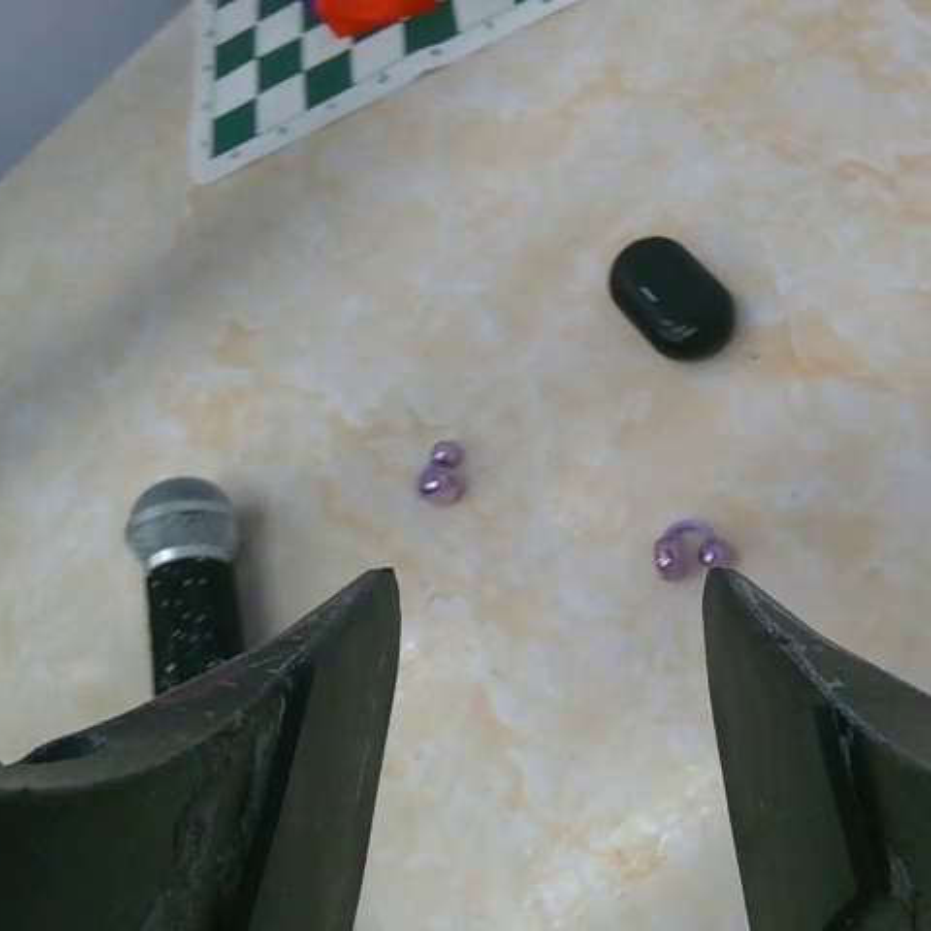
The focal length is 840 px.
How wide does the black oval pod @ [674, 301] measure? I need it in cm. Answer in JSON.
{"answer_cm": 3.8}
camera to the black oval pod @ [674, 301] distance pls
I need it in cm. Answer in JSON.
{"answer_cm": 35.4}
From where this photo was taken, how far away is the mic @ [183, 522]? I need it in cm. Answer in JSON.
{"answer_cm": 38.4}
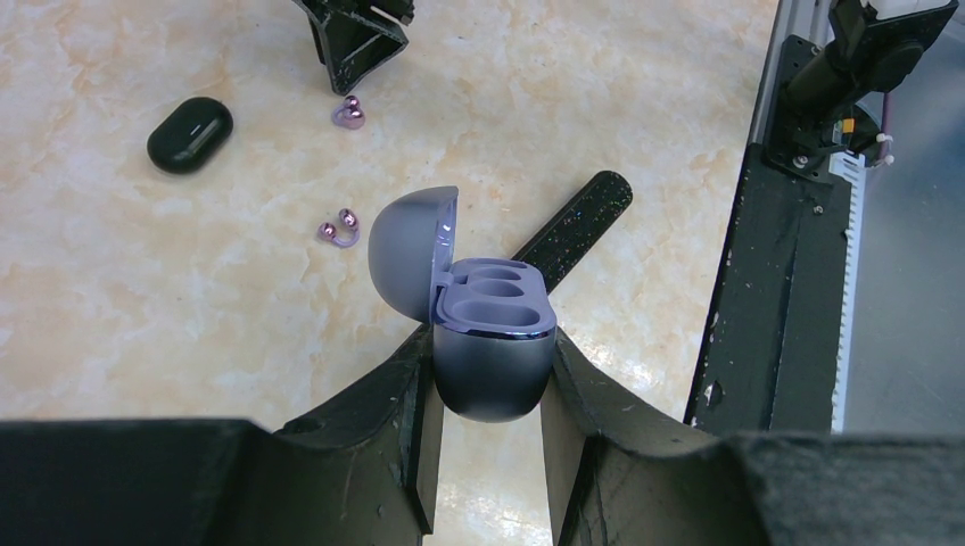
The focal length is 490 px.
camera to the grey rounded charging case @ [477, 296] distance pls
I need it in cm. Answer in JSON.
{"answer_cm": 11.0}
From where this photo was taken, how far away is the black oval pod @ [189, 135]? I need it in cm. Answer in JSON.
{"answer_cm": 35.3}
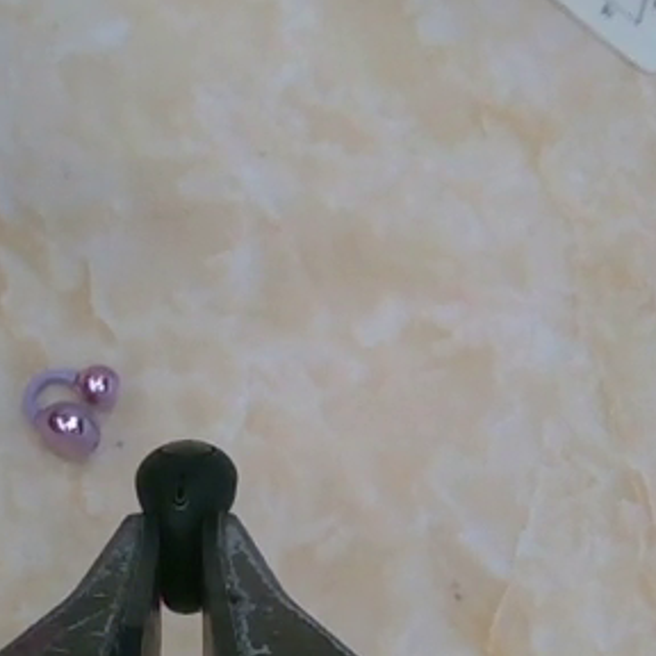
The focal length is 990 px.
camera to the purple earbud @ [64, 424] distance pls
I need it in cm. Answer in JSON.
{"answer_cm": 27.9}
